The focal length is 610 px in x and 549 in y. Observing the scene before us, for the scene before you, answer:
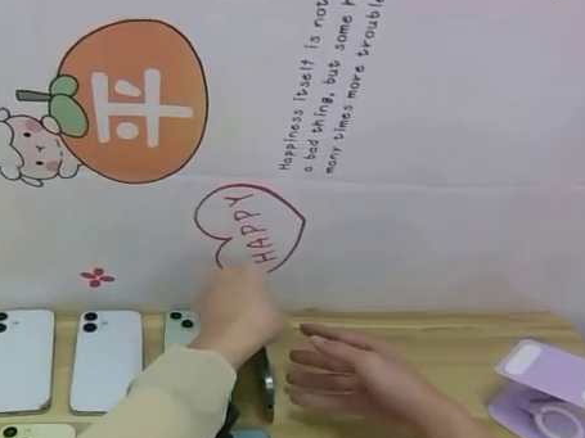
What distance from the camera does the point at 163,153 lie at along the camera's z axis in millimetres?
537

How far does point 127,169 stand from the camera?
542 millimetres

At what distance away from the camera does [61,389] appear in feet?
1.84

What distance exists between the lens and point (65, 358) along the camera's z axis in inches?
23.32

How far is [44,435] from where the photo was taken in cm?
50.9

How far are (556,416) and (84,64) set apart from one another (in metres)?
0.59

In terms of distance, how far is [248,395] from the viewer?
57.0 centimetres

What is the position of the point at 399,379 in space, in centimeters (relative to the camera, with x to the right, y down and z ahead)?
(8.4, 14.2, 48.9)

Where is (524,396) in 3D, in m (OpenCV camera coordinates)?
(0.236, 0.205, 0.652)

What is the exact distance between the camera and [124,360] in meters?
0.61

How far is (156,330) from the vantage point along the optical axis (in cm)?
65.7

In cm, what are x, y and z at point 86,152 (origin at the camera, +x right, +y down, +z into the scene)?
(-18.0, -6.5, 52.2)

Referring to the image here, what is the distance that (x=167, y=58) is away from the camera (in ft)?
1.57
